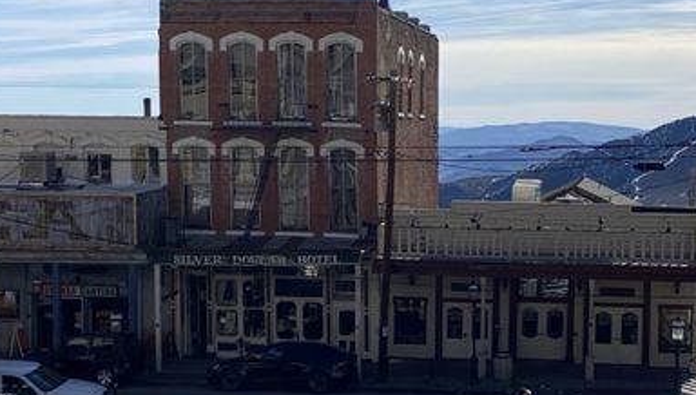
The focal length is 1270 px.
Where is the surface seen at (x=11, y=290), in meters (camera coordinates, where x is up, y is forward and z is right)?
(-2.76, 37.90, -9.96)

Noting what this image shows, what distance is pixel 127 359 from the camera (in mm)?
34585

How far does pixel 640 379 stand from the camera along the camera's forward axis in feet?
111

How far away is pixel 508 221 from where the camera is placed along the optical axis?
35.9m

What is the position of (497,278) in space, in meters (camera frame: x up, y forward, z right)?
(-2.21, 34.62, 4.10)

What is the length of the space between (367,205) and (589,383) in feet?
26.4

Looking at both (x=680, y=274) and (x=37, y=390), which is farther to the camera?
(x=680, y=274)

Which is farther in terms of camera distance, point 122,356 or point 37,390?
point 122,356

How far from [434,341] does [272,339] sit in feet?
15.6

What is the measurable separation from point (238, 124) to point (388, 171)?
4.92 metres

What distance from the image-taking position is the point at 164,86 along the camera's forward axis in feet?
122

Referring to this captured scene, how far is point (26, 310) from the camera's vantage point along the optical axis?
38.0m

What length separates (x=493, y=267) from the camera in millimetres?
34027

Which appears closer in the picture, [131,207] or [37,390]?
[37,390]

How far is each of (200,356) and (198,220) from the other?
3996mm

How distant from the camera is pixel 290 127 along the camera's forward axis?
36.4 m

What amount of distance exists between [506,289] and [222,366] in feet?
27.4

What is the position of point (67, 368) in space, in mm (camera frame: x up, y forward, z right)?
(-4534, 33849, -7413)

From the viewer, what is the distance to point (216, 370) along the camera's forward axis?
3326 centimetres

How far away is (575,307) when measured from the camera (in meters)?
35.5

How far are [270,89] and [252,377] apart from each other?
27.9 feet
